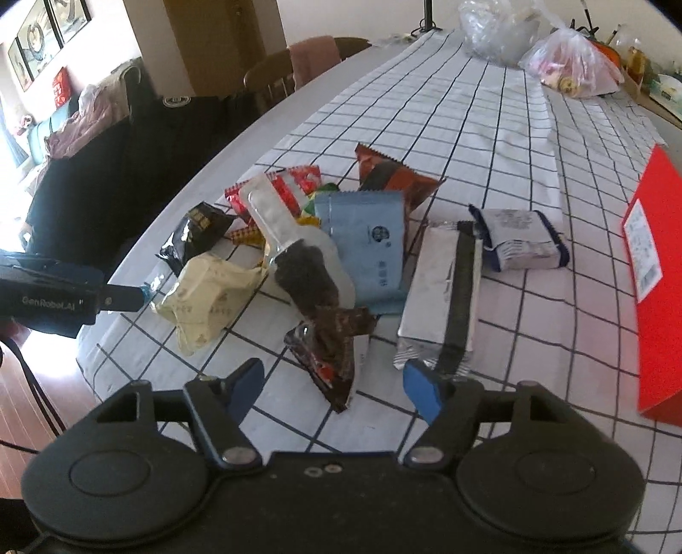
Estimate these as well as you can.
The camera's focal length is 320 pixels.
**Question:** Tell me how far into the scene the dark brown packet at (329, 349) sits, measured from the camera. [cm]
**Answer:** 16.8 centimetres.

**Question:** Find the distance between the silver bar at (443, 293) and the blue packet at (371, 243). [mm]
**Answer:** 57 millimetres.

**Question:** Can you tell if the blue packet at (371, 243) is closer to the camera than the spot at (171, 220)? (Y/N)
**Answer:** Y.

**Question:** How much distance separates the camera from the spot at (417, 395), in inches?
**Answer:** 4.3 inches.

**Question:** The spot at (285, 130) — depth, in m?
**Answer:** 0.409 metres.

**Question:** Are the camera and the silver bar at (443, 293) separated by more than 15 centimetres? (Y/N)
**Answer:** Y.

